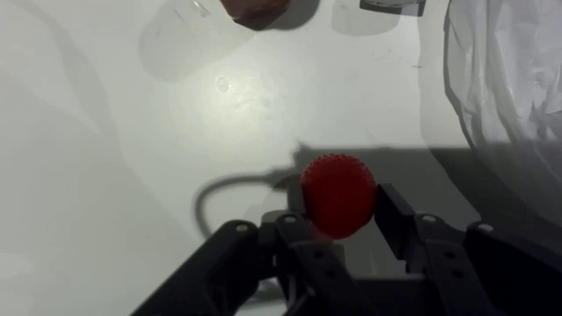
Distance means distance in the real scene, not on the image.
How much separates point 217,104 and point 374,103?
10.6 cm

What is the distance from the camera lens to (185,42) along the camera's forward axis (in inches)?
8.72

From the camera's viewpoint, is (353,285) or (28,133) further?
(28,133)

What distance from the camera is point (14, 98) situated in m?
0.235

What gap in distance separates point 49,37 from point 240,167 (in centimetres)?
16.5

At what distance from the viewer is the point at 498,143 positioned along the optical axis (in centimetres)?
18.6

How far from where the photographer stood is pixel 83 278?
0.244 metres

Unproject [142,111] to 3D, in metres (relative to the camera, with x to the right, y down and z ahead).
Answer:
(-0.099, -0.034, 0.228)

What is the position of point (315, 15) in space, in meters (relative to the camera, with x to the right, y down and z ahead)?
(0.022, -0.096, 0.213)

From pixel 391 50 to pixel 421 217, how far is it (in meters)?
0.127

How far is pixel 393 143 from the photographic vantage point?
0.711ft

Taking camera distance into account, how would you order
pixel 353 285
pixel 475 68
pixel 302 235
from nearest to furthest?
pixel 353 285
pixel 302 235
pixel 475 68

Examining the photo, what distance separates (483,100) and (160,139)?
20.7 cm

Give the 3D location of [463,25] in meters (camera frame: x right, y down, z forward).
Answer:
(0.104, -0.078, 0.186)

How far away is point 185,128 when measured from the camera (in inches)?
8.93

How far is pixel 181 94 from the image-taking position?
0.738ft

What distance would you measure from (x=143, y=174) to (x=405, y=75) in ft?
0.636

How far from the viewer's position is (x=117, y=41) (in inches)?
8.86

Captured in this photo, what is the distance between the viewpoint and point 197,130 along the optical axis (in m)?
0.226

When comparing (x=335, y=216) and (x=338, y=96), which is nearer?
(x=335, y=216)

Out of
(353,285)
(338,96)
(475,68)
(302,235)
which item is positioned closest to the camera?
(353,285)

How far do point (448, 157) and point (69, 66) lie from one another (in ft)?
0.886
